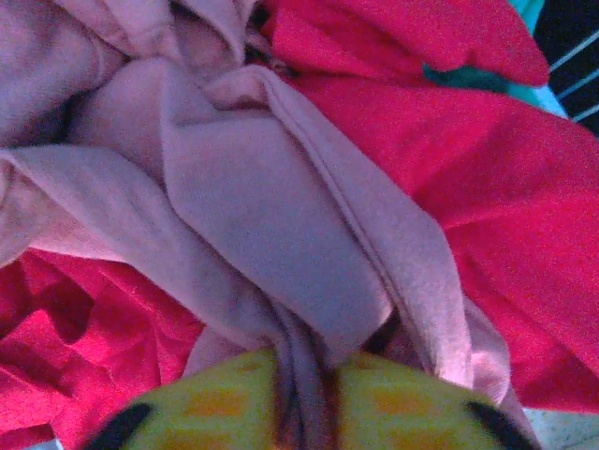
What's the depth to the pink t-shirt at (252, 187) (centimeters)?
8.8 cm

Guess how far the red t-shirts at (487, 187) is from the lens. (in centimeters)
9.4 cm

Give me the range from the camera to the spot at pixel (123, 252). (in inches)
3.2 in

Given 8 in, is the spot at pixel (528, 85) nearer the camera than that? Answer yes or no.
yes

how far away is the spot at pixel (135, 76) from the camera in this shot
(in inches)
3.5 in

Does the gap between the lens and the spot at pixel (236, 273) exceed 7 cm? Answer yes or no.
yes

